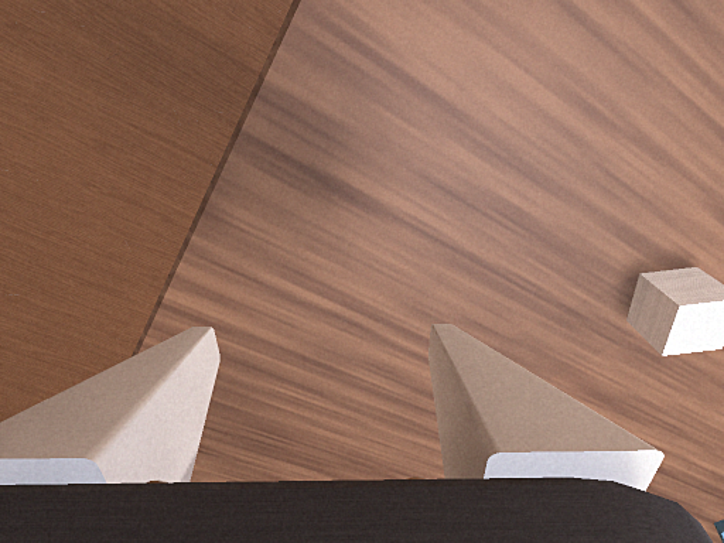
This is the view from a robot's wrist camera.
Distance, point (150, 221) to the cube located at (679, 310), in inches? Round it. -> Approx. 47 inches.
Tell me by how much point (2, 289) is farther from the camera than point (690, 461). Report lengths in inches. Round it. -> Approx. 38 inches.
Calculate the distance from point (618, 125) to point (690, 461). Report lengths in inches. Round it. -> Approx. 8 inches.
What depth does the camera see the cube located at (679, 310) at, in inches? Round it. -> Approx. 6 inches.
How much greater is the camera distance to point (40, 341) than to point (344, 38), in inches? Round it. -> Approx. 46 inches.
